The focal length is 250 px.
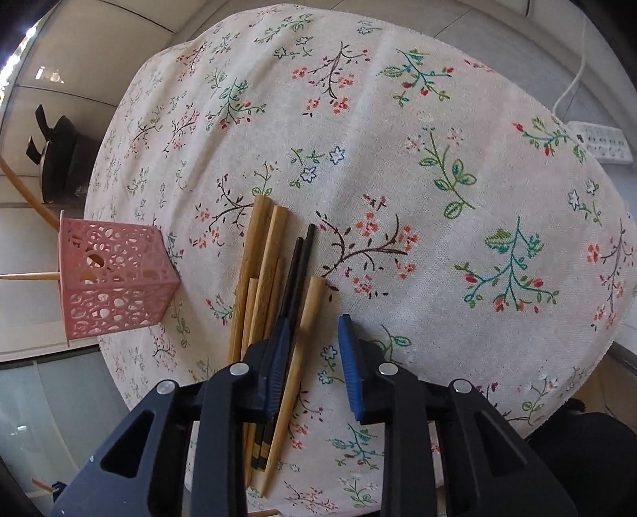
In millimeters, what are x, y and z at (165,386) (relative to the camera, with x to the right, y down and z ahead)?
(-51, 42, 65)

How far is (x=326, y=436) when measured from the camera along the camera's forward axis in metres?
0.127

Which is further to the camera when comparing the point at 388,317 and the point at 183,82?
the point at 183,82

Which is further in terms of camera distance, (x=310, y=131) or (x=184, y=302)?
(x=184, y=302)

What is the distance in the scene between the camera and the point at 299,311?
0.434 ft

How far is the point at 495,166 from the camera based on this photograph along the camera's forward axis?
8.4 centimetres

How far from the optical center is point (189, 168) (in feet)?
0.548

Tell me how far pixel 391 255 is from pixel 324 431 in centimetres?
11.4

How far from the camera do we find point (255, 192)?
14.1 centimetres

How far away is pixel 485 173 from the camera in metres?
0.087

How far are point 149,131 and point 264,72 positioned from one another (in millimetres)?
171

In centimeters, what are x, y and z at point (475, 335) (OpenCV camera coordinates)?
(7.5, 3.4, 9.3)

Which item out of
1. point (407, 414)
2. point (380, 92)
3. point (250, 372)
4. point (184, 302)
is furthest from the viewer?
point (184, 302)

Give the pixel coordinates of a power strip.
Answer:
[601, 143]

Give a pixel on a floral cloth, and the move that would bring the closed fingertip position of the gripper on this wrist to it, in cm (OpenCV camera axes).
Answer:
[398,159], offset (3.9, -8.6, -2.4)

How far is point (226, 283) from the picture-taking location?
0.502ft

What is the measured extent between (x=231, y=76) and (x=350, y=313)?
0.198 metres

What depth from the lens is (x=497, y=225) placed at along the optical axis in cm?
8.7

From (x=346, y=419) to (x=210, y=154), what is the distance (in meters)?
0.200
